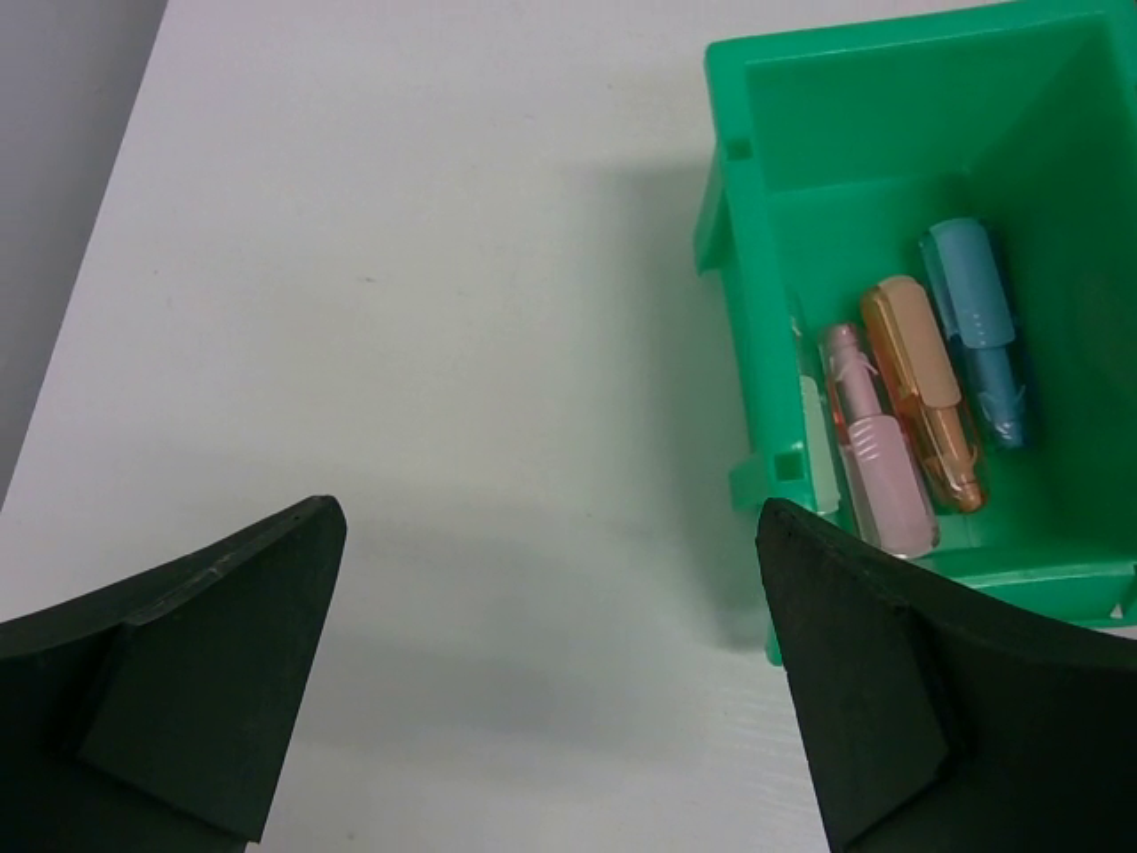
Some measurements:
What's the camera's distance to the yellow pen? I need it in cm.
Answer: Roughly 23.7 cm.
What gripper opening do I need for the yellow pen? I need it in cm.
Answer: Roughly 2.2 cm.
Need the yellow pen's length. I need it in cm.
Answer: Roughly 8.5 cm.
